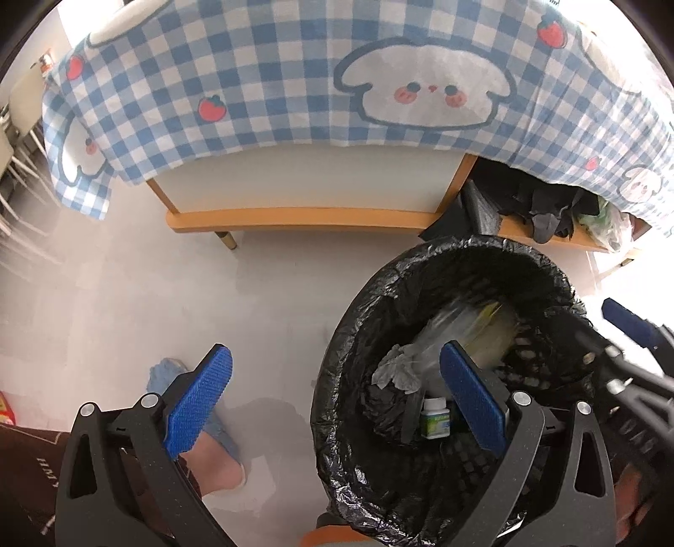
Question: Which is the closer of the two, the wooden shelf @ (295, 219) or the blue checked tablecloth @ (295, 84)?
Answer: blue checked tablecloth

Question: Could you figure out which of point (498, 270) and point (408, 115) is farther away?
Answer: point (498, 270)

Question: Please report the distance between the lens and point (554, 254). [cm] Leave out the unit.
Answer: 46.7

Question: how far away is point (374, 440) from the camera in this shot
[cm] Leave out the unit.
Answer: 31.6

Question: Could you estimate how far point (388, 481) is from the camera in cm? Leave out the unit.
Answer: 18.9

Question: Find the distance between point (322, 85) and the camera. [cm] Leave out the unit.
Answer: 13.7

